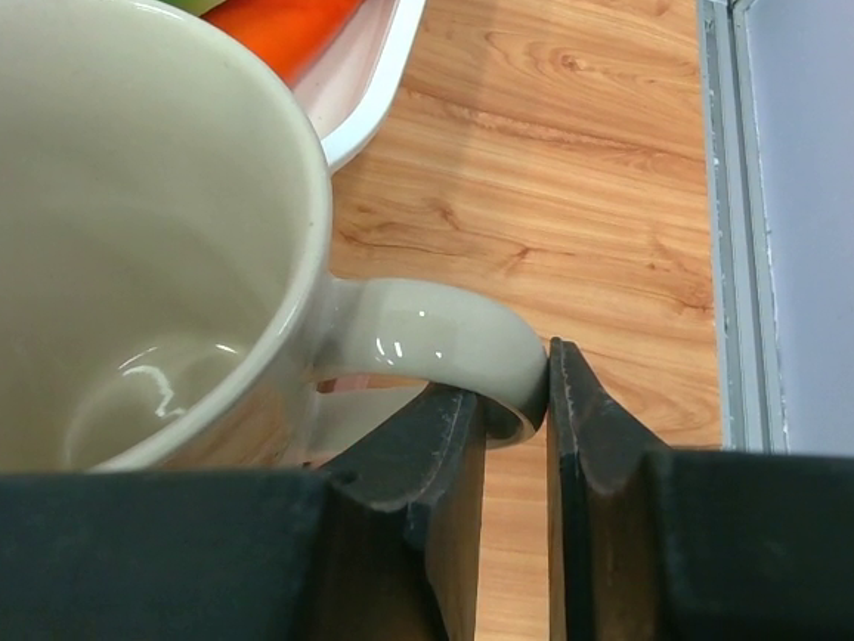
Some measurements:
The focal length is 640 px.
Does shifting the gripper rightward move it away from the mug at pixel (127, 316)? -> Yes
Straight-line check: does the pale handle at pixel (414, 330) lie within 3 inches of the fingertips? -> Yes
